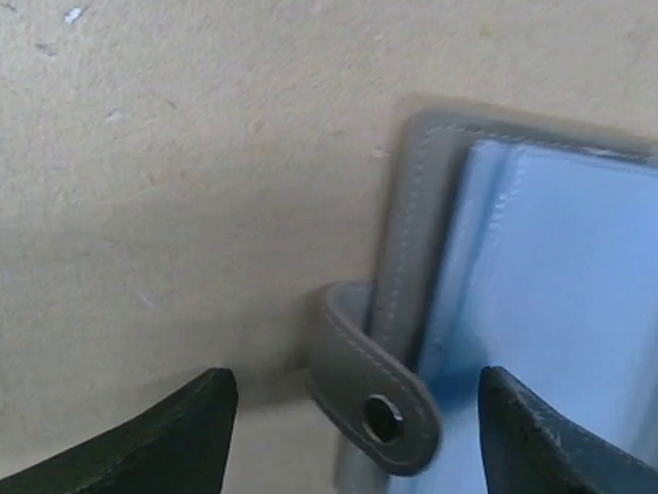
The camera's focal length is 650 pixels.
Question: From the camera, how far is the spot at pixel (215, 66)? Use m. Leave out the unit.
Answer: 0.13

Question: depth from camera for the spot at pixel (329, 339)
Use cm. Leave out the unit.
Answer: 14

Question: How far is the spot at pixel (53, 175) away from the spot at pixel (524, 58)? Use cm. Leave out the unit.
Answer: 10

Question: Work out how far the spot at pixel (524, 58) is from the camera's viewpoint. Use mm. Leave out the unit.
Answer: 139

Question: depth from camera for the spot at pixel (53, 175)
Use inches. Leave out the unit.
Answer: 5

